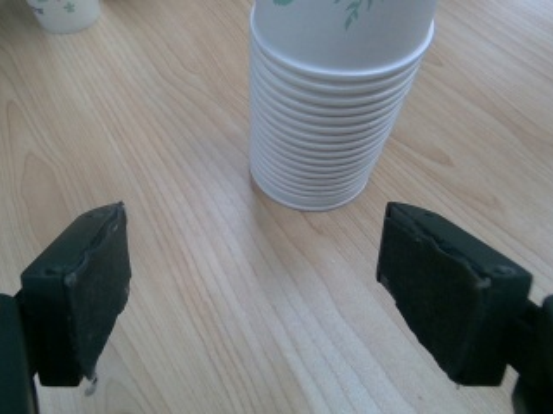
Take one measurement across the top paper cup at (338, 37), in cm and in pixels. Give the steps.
Physical size ≈ 5.9 cm
Edge pixels: (260, 37), (425, 37)
Size in pixels = 425 - 260 = 165 px
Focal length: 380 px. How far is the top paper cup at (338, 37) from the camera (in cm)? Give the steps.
Distance = focal length · physical size / size in pixels = 380 · 5.9 / 165 = 13.6 cm
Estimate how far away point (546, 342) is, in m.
0.060
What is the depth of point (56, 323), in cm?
6.3
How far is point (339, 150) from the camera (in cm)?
17.0
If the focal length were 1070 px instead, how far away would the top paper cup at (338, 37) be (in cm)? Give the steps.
Distance = focal length · physical size / size in pixels = 1070 · 5.9 / 165 = 38.3 cm
